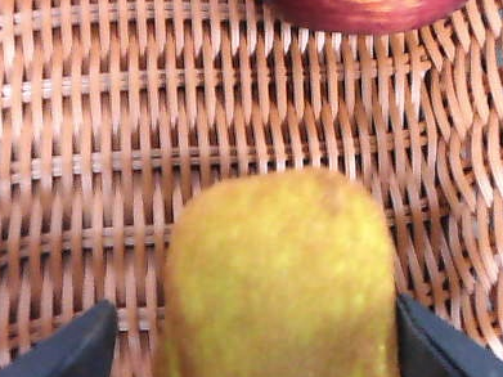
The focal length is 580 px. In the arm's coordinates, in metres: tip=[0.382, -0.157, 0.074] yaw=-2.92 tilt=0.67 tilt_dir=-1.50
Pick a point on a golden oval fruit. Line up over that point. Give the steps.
Golden oval fruit: at (279, 328)
Spot straight below the gripper: (261, 314)
Gap right in the picture: about 0.001 m
Gap up in the picture: about -0.003 m
Picture right, in the arm's axes = (cos(yaw), sin(yaw)) = (cos(-2.92), sin(-2.92)) = (-0.976, -0.220)
Picture up, in the arm's axes = (-sin(yaw), cos(yaw)) = (0.220, -0.976)
Move = gap right * picture right + gap up * picture up = 0.001 * (-0.976, -0.220) + (-0.003) * (0.220, -0.976) = (-0.002, 0.003) m
Goal = tip + move = (0.382, -0.157) + (-0.002, 0.003) = (0.380, -0.154) m
Distance to move = sqrt((-0.002)^2 + 0.003^2) = 0.004 m
Lined up to begin with (within 0.02 m)? 0.004 < 0.02, so yes
